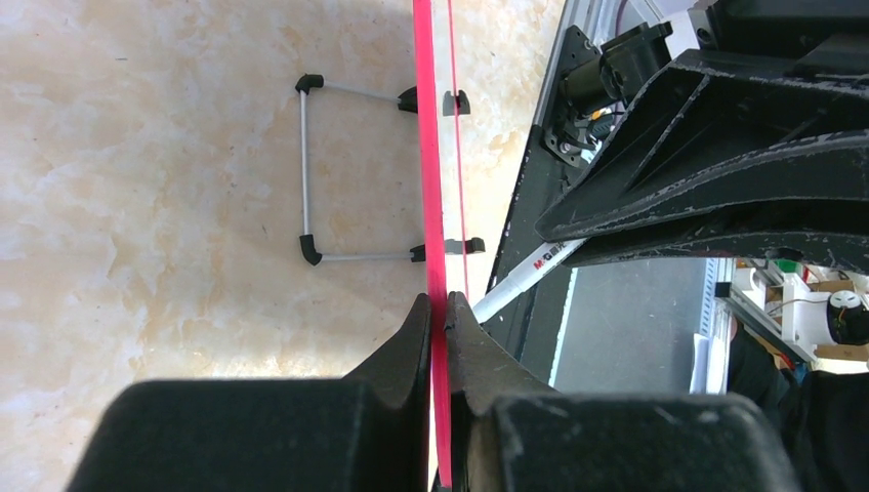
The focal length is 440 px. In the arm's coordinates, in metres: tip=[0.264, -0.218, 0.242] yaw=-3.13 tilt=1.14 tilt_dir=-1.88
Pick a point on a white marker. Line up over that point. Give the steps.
White marker: at (547, 256)
Going straight down, the gripper lands at: (271, 312)
Offset right in the picture ≈ 0.048 m
Offset up in the picture ≈ 0.019 m
Picture right, in the arm's axes = (cos(yaw), sin(yaw)) = (cos(-3.13), sin(-3.13)) = (-1.000, -0.012)
Picture up, in the arm's axes = (-sin(yaw), cos(yaw)) = (0.012, -1.000)
Move = offset right · picture right + offset up · picture up = 0.048 · (-1.000, -0.012) + 0.019 · (0.012, -1.000) = (-0.048, -0.020) m
Target = tip + move = (0.264, -0.218) + (-0.048, -0.020) = (0.216, -0.238) m
Distance to move = √((-0.048)² + (-0.020)²) = 0.052 m
Lined up before the move (within 0.02 m)? 0.052 ≥ 0.02, so no
